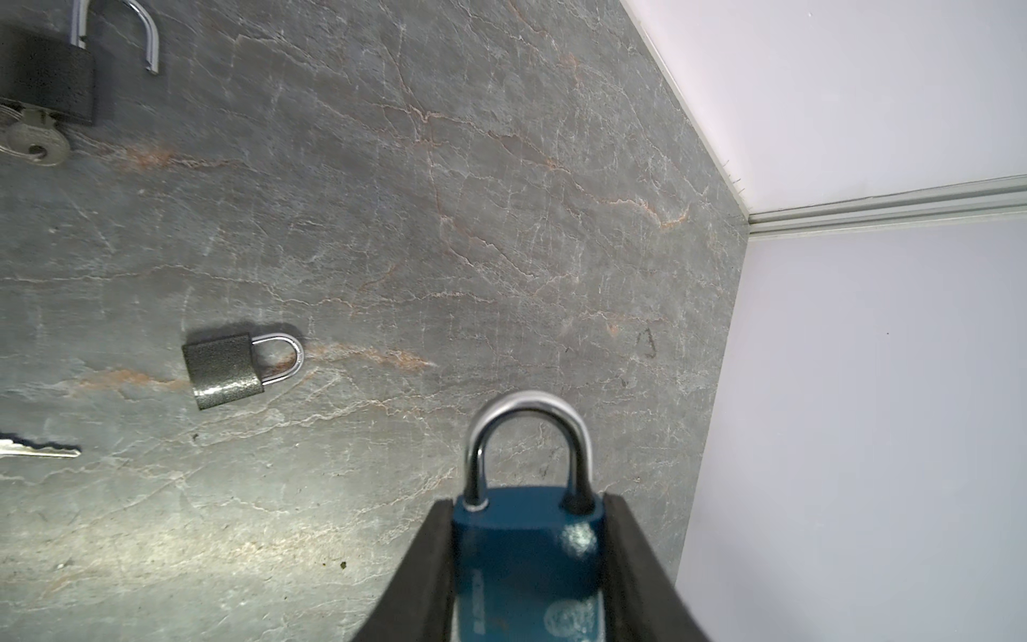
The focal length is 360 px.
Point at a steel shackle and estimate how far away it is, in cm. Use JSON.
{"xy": [526, 402], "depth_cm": 8.4}
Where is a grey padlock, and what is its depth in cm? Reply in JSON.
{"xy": [226, 380], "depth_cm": 18.6}
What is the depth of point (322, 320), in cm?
22.4
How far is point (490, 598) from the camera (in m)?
0.08
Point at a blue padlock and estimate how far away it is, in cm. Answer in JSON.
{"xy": [526, 531], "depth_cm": 7.9}
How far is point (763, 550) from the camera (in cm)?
52.1
